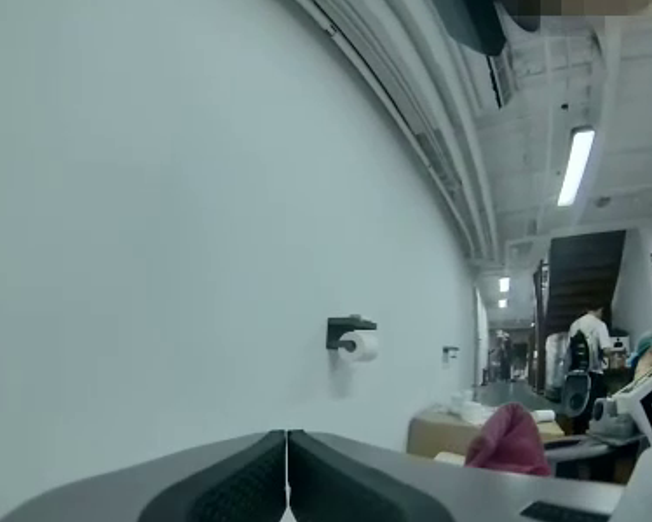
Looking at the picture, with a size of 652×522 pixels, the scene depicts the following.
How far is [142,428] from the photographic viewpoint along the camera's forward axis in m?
0.326

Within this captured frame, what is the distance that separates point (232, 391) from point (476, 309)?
16.324 feet

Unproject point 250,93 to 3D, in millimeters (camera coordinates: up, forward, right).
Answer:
(507, 716, -208)

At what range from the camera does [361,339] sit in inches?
29.63

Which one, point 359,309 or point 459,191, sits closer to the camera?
point 359,309

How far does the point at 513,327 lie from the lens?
4.558 metres

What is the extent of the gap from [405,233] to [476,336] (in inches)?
146.67

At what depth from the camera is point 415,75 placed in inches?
56.16

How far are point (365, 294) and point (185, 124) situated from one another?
836 millimetres

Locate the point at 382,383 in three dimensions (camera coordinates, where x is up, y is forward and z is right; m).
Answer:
(-0.528, 1.084, 0.262)

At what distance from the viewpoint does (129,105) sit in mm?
417

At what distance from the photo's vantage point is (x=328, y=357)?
79.1 cm

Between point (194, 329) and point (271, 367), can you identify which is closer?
point (194, 329)

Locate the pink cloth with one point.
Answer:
(508, 442)

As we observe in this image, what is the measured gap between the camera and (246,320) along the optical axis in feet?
1.852

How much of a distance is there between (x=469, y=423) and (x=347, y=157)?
1473 mm

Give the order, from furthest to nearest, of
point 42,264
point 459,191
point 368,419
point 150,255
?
point 459,191 → point 368,419 → point 150,255 → point 42,264

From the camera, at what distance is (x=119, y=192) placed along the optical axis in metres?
0.383
